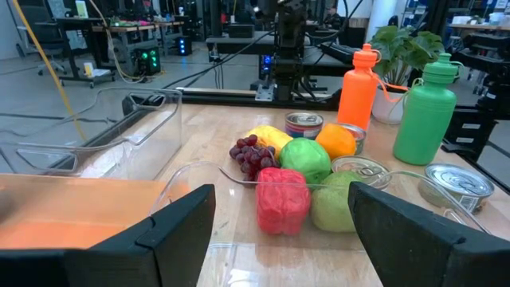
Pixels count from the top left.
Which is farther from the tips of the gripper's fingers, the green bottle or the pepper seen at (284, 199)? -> the green bottle
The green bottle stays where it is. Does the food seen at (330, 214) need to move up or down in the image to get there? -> up
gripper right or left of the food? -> left
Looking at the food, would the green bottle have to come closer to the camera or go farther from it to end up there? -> closer
